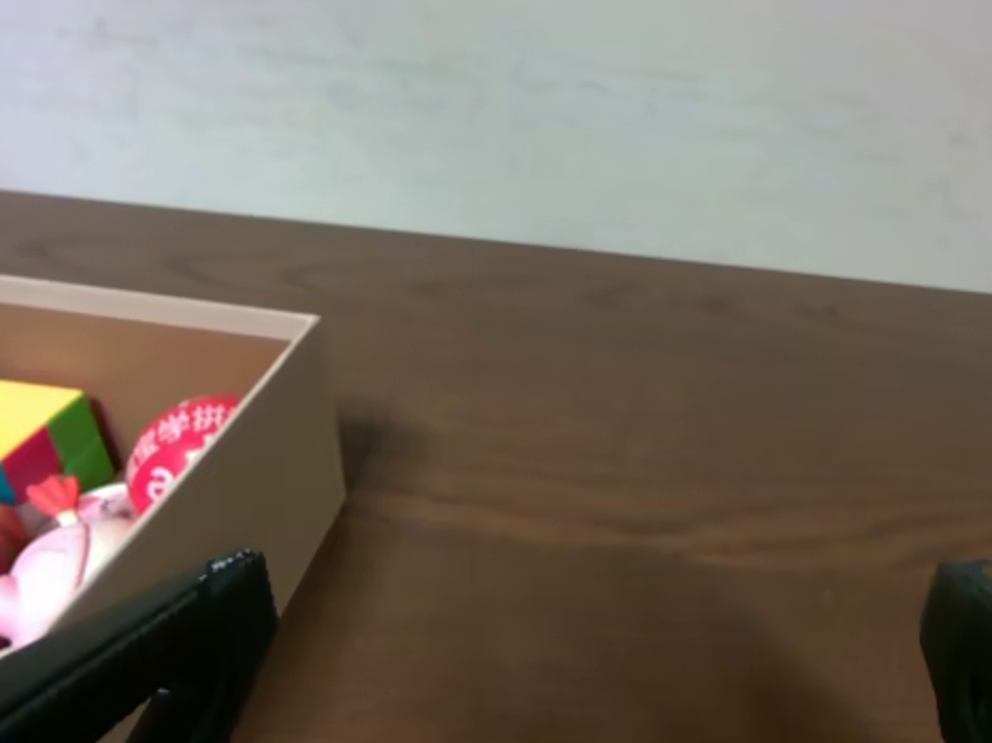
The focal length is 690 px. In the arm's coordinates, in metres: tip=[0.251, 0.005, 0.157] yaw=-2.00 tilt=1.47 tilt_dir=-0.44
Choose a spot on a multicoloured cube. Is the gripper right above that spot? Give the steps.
Multicoloured cube: pixel (9, 435)
Spot straight below the gripper: below the picture
Offset right in the picture ≈ -0.236 m
Offset up in the picture ≈ 0.163 m
Picture right, in the arm's axes = (cos(yaw), sin(yaw)) = (cos(-2.00), sin(-2.00)) = (-0.416, -0.909)
Picture up, in the arm's axes = (-sin(yaw), cos(yaw)) = (0.909, -0.416)
Move = offset right × picture right + offset up × picture up = -0.236 × (-0.416, -0.909) + 0.163 × (0.909, -0.416) = (0.246, 0.147) m
New position = tip + move = (0.251, 0.005) + (0.246, 0.147) = (0.497, 0.152) m
Length of the move = √(0.246² + 0.147²) = 0.287 m
Lined up (within 0.02 m)? 0.287 ≥ 0.02, so no
